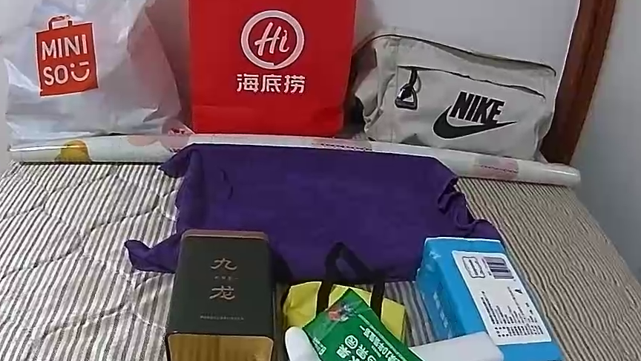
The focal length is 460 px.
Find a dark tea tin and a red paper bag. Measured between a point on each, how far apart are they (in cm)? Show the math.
Dark tea tin: at (222, 308), depth ~ 33.1 cm
Red paper bag: at (272, 44), depth ~ 58.4 cm
Difference across the image ~ 31.7 cm
Depth difference = 58.4 - 33.1 = 25.3 cm
Straight-line distance = sqrt(difference across the image**2 + depth difference**2) = sqrt(31.7**2 + 25.3**2) = 40.6 cm
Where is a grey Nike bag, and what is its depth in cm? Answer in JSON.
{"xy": [461, 96], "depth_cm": 60.6}
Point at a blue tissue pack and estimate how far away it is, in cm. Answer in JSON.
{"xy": [487, 308], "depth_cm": 34.7}
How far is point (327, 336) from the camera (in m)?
0.324
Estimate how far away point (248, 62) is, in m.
0.600
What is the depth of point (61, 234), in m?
0.485
